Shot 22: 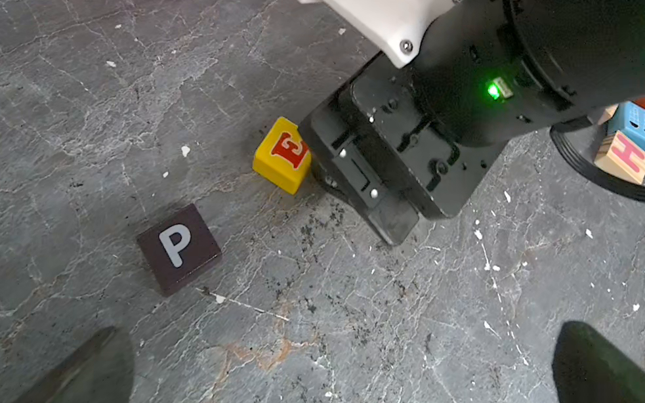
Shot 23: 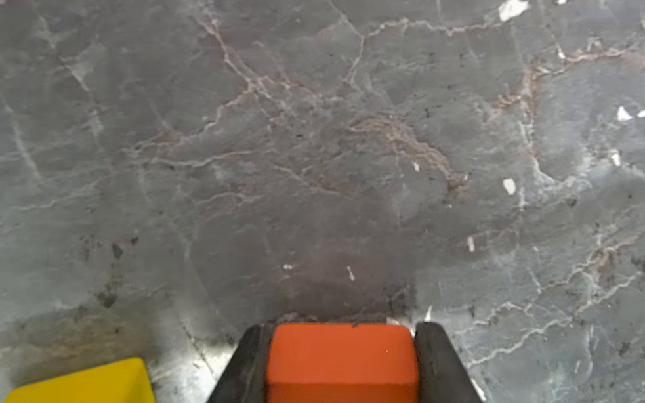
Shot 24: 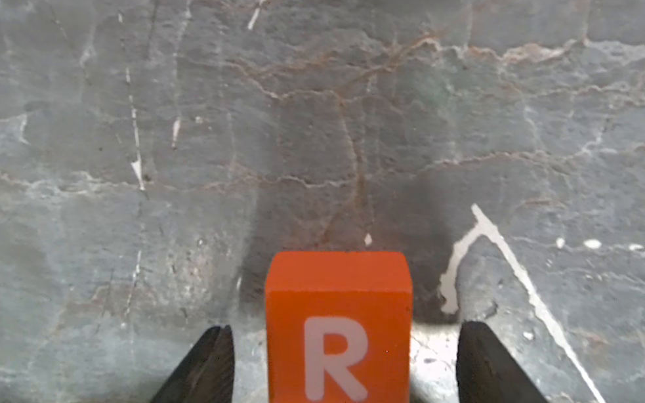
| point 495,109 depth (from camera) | 9.1 cm. |
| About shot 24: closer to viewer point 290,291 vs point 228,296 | Point 290,291. |
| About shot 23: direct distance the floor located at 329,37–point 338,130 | 1.9 cm. |
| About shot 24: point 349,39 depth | 8.8 cm. |
